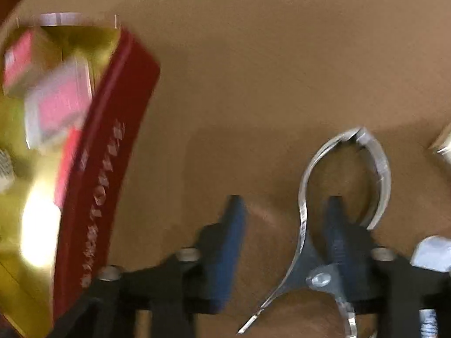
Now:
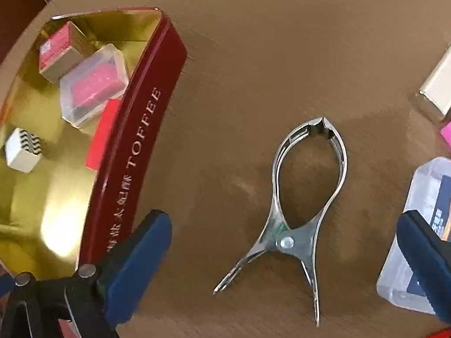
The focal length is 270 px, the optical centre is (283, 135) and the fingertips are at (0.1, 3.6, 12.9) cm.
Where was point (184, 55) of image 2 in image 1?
[155, 74]
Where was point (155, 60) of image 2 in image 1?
[116, 87]
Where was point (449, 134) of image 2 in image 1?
out of view
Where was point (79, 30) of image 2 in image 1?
[45, 39]
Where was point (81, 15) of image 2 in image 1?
[45, 23]
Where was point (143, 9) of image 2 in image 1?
[104, 23]
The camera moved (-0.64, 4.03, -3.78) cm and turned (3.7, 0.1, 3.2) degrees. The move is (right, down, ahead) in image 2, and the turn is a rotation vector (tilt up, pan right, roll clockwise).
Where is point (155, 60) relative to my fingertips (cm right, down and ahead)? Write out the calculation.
Same point in image 1: (116, 87)
Lens distortion: too large to triangulate
Depth ≈ 16.5 cm
Right of the camera ≈ -8.7 cm
Down from the camera ≈ -5.1 cm
From the fingertips = (right, down, depth) - fingertips = (-8.7, -5.1, 16.5) - (0.1, 3.6, 12.9) = (-8.8, -8.7, 3.6) cm
Between the fingers? no
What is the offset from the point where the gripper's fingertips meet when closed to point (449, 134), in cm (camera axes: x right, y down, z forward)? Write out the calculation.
Same point in image 1: out of view, so can't triangulate
Depth ≈ 16.3 cm
Right of the camera ≈ 11.6 cm
Down from the camera ≈ -0.1 cm
From the fingertips = (right, down, depth) - fingertips = (11.6, -0.1, 16.3) - (0.1, 3.6, 12.9) = (11.5, -3.7, 3.4) cm
Between the fingers? no
